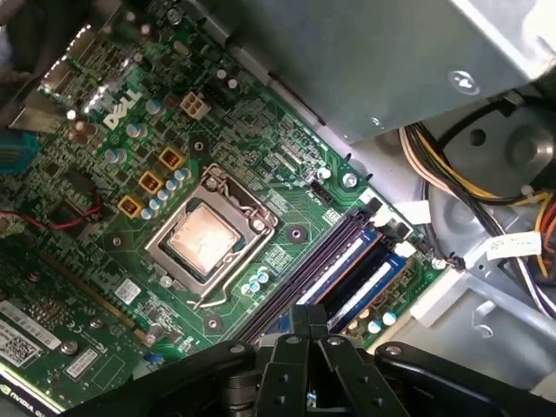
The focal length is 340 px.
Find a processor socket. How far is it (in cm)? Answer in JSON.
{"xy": [219, 229], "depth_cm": 19.6}
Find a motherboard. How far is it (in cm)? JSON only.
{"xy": [180, 212], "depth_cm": 19.6}
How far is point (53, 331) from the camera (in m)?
0.162
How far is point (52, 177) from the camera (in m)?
0.199
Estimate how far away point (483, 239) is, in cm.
21.0
